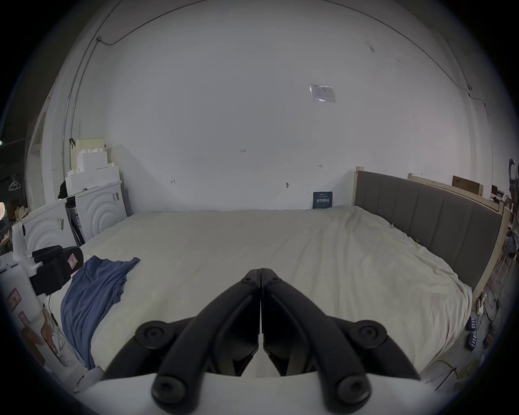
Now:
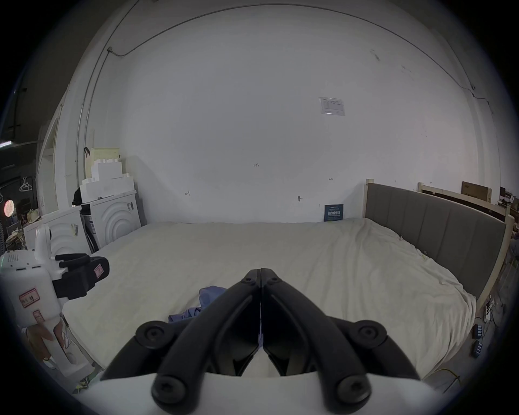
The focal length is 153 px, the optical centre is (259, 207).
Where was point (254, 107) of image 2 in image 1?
[242, 93]
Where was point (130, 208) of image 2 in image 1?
[116, 199]
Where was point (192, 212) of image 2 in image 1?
[178, 201]
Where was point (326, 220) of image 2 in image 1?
[314, 207]
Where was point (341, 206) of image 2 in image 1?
[330, 193]
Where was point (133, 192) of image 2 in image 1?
[118, 182]
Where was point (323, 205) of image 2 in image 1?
[312, 192]
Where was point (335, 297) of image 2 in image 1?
[325, 285]
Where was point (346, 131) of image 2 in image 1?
[337, 119]
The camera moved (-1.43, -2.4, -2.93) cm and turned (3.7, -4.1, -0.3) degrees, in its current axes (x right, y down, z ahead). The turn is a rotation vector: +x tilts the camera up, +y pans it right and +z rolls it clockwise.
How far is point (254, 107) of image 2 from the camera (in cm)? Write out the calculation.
Same point in image 1: (242, 93)
Lens distortion: too large to triangulate
Estimated depth: about 108.3 cm
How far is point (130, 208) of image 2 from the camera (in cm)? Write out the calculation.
Same point in image 1: (116, 199)
Lens distortion: too large to triangulate
Estimated depth: about 115.2 cm
